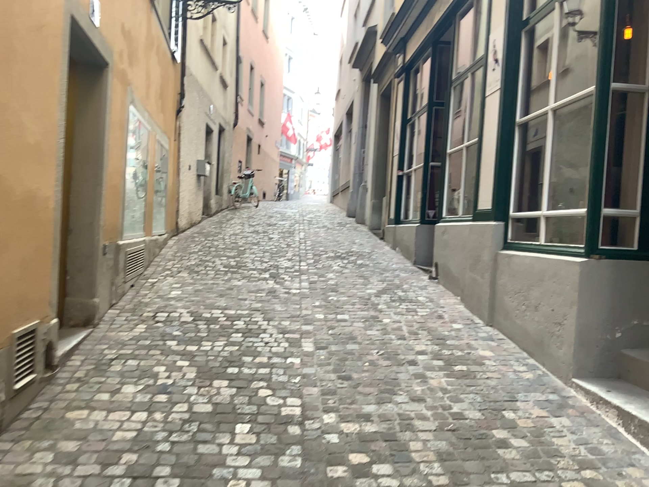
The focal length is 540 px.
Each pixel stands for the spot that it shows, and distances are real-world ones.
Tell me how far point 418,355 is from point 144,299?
8.59 ft

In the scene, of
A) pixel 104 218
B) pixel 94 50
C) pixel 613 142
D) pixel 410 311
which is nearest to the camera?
pixel 613 142

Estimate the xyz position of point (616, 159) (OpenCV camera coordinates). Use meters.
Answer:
(1.84, -0.52, 3.35)

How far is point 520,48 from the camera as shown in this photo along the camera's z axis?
14.1ft

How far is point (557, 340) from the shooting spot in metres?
3.35

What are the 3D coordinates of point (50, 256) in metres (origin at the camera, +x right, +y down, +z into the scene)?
(-1.45, 0.07, 2.91)

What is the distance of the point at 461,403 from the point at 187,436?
4.79ft

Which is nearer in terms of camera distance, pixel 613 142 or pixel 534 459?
pixel 534 459

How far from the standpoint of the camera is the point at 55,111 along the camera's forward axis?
9.39ft

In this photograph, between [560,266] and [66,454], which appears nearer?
[66,454]

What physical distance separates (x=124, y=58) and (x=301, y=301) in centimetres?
261

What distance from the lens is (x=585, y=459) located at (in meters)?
2.41

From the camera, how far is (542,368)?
3.48m

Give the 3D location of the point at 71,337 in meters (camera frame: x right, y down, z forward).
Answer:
(-1.75, 0.66, 3.82)

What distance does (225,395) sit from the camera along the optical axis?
9.73 feet

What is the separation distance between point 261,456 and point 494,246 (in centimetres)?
280

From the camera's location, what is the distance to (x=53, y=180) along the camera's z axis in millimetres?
2816

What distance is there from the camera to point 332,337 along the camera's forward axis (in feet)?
13.2

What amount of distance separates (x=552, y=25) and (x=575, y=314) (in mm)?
2278

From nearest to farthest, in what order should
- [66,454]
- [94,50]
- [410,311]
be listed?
1. [66,454]
2. [94,50]
3. [410,311]

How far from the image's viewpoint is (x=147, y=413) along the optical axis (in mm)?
2711

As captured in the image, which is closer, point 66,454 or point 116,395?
point 66,454

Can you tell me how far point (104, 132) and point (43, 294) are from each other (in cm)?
164
